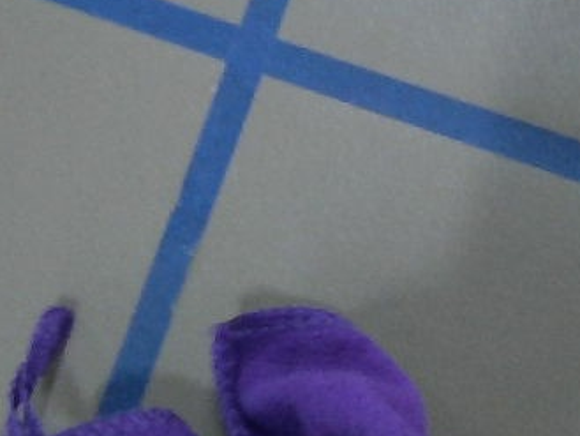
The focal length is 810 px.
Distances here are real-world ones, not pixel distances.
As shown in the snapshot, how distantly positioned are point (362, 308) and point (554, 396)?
0.052 meters

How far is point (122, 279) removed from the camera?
214 millimetres

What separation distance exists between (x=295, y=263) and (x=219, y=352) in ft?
0.098

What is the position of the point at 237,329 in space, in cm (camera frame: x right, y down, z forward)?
(-1.3, 2.7, 20.0)

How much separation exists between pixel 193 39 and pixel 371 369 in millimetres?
97

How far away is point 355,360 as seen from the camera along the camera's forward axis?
0.192 meters

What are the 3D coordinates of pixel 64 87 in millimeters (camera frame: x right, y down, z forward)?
(-59, -34, 222)

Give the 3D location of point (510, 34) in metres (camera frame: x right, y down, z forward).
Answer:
(0.056, -0.047, 0.207)

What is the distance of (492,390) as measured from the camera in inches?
7.77

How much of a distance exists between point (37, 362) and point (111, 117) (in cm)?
6.6

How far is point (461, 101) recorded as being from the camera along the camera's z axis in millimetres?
207

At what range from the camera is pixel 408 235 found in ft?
0.672

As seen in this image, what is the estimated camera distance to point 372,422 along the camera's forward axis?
0.175 metres

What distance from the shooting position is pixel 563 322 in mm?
197

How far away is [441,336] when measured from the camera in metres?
0.201

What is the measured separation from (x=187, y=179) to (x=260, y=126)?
2.3 centimetres

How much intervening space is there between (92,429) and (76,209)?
5.9cm

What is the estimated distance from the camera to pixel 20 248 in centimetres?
21.9
